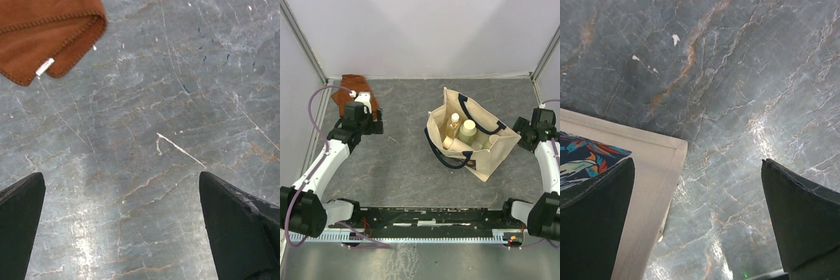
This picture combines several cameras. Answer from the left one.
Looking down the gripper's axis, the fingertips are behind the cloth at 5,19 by 21.2 centimetres.
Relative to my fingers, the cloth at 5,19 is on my left.
